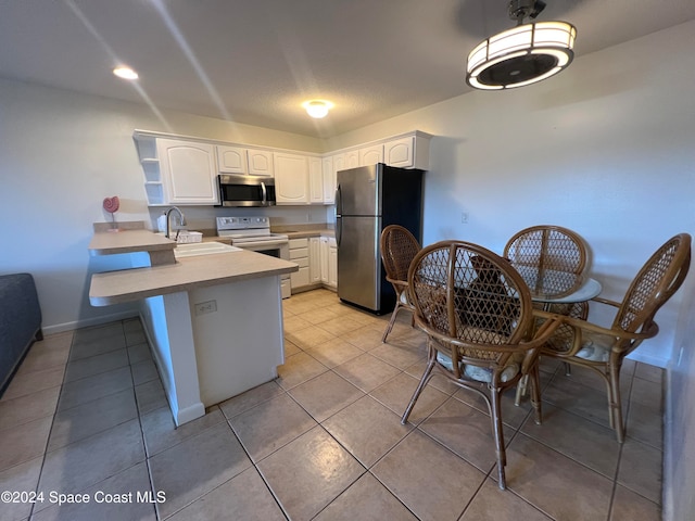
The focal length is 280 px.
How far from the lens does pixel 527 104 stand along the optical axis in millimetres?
2516

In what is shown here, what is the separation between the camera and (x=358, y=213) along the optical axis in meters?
3.17

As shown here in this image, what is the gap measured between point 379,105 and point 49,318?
413cm

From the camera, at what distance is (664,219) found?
79.0 inches

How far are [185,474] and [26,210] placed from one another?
9.77ft

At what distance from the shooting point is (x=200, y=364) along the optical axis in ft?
5.44

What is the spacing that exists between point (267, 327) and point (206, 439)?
26.7 inches

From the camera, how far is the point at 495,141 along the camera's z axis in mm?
2750

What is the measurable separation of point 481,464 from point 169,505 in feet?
4.59

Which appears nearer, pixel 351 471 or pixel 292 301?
pixel 351 471

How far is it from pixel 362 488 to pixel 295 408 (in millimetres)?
626

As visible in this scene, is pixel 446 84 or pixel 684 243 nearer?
pixel 684 243

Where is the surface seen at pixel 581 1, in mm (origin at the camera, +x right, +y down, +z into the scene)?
(1338, -1480, 1594)

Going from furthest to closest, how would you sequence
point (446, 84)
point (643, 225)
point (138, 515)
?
point (446, 84) → point (643, 225) → point (138, 515)

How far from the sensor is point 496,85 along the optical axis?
1.71m

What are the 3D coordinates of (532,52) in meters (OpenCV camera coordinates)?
(0.87, -0.97, 1.30)

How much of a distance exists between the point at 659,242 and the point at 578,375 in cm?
113

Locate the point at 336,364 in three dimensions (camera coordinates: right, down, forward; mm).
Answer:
(-90, 817, 2197)

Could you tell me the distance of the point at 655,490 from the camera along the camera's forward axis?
1189 mm

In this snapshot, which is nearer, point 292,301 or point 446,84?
point 446,84

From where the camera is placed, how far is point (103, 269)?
10.1ft

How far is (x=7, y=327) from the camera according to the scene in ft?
6.31

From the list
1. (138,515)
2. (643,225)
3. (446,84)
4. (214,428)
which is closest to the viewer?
(138,515)
